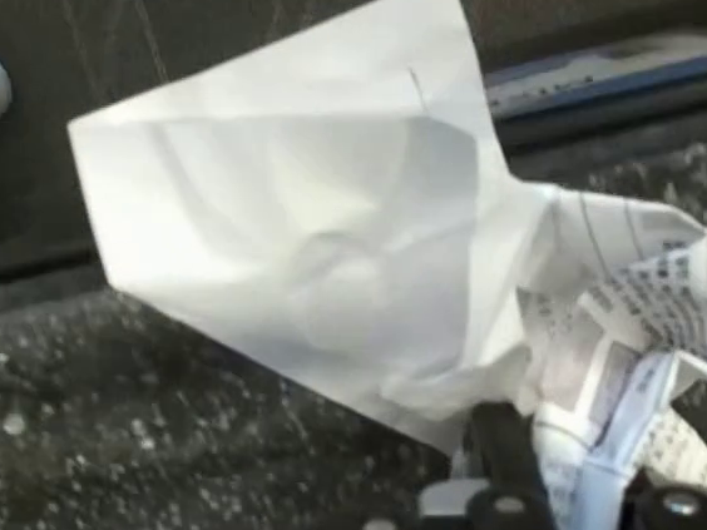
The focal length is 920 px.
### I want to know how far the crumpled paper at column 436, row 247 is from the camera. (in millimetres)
153 millimetres or so.

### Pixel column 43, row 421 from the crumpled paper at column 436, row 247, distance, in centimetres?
Estimated: 10.5 centimetres.

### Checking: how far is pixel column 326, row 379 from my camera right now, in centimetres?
Roughly 15.9 centimetres.

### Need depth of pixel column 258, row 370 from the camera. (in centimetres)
It's about 19.6 centimetres away.

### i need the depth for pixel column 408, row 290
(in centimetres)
15.4 centimetres.

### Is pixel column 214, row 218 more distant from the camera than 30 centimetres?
No.

